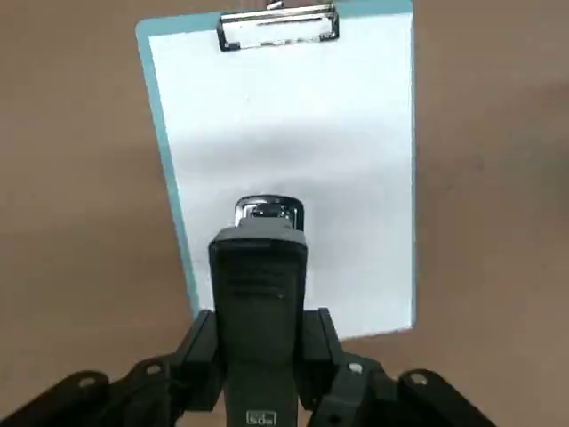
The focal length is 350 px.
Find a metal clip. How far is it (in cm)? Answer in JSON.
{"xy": [277, 26], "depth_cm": 27.0}
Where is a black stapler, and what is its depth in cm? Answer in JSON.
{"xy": [260, 294], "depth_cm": 11.3}
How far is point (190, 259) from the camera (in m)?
0.316
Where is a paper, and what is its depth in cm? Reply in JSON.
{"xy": [364, 221], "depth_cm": 32.3}
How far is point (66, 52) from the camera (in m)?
0.264
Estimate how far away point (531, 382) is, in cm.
39.8
